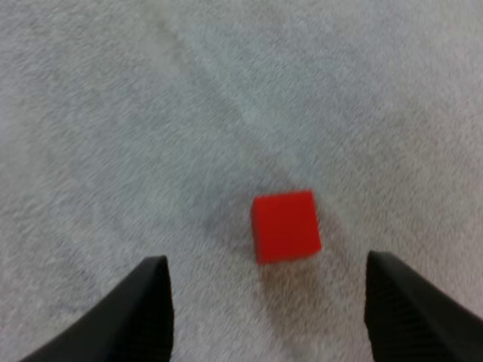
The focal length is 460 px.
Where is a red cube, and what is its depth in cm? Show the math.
Position in the image: (285, 225)
Opposite edges: (280, 193), (290, 260)
Size in pixels = √((290 − 280)² + (260 − 193)²) = 68 px
True size ≈ 4.0 cm
Depth = focal length × true size ÷ size in pixels = 460 × 4.0 ÷ 68 = 27.1 cm
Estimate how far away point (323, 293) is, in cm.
30.1
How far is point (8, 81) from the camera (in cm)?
31.1
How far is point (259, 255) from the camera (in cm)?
27.9
